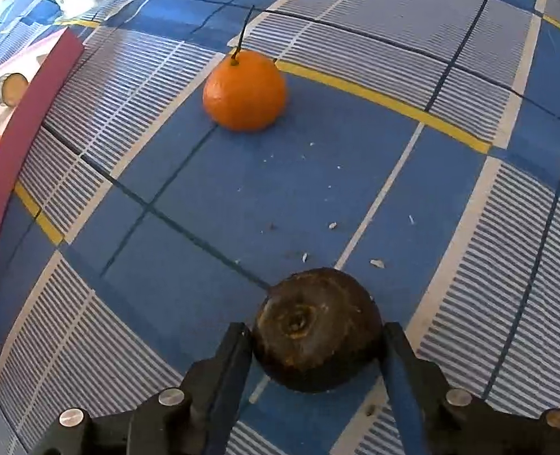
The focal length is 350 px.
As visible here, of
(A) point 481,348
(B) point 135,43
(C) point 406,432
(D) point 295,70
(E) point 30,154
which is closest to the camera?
(C) point 406,432

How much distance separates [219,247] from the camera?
0.153 metres

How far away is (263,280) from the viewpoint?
143 mm

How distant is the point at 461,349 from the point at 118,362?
0.148 m

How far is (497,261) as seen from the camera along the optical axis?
0.407 ft

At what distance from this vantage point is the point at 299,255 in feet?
0.474

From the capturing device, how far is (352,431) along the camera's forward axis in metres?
0.112

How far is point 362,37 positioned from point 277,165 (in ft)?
0.345

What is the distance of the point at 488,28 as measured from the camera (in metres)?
0.174

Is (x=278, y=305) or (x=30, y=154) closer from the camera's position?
(x=278, y=305)

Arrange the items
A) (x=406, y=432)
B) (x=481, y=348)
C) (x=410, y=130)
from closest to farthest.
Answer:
(x=406, y=432) < (x=481, y=348) < (x=410, y=130)

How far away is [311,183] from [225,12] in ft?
0.558

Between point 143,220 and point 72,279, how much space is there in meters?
0.053

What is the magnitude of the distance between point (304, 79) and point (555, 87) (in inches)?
6.11

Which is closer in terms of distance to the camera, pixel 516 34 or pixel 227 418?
pixel 227 418

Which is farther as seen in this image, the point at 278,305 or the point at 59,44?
the point at 59,44

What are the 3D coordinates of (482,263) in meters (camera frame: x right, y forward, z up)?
(0.083, 0.126, -0.015)

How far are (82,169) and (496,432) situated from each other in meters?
0.235

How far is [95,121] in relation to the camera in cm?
20.7

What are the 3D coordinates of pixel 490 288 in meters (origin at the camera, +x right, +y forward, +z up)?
(0.085, 0.121, -0.024)

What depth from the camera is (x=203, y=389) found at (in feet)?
0.273

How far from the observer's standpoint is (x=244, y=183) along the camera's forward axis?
164 mm

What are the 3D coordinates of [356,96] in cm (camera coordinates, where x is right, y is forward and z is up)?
(3.9, 17.1, 7.0)
